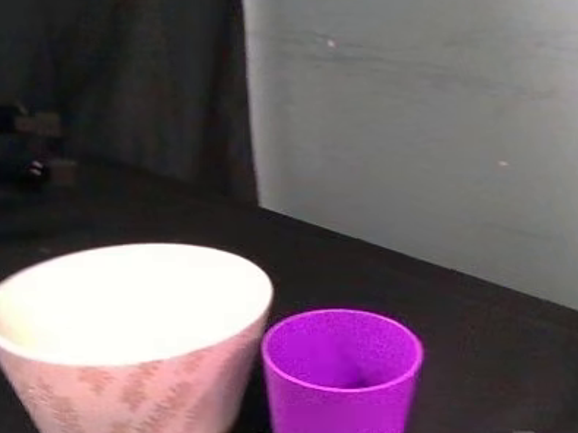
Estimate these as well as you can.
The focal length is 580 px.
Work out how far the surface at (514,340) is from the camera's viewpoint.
39.1 centimetres
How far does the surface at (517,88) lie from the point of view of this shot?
72.1 centimetres
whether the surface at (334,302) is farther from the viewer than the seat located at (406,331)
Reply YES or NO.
no seat visible
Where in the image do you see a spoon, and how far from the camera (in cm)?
not in view
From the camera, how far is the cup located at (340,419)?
20.9 centimetres
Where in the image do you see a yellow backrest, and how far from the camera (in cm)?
can't see any yellow backrest
